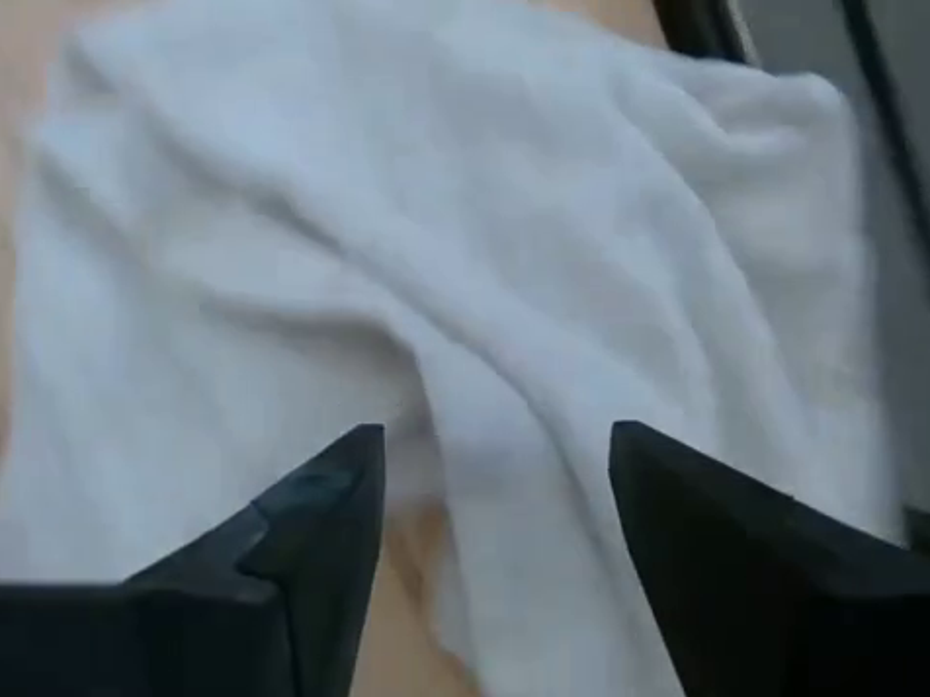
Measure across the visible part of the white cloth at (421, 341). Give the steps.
True span: about 35.6 cm
Edges: (17, 291), (876, 398)
Span in the image = sqrt((876 - 17)^2 + (398 - 291)^2) = 866 px
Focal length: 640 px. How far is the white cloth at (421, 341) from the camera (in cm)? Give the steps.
Depth = focal length * true span / span in the image = 640 * 35.6 / 866 = 26.3 cm
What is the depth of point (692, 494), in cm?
8.0
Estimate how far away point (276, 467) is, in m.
0.227
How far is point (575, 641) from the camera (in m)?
0.249
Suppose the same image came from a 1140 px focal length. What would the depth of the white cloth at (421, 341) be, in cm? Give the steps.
Depth = focal length * true span / span in the image = 1140 * 35.6 / 866 = 46.9 cm
